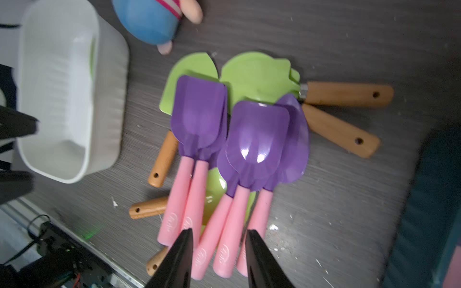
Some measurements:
**Question:** For a loop over y counting up from 0 in top-left-origin pixel coordinates, which is reached first, the outermost pink handle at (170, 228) or the purple shovel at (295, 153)?
**Answer:** the purple shovel

**Question:** If a laser pointer's dot moved from the purple shovel to the outermost pink handle on a screen displaying this picture, would it travel right or left?
**Answer:** left

**Question:** In the horizontal range covered by the purple shovel and the outermost pink handle, is the purple shovel at the right or left end?
**Answer:** right

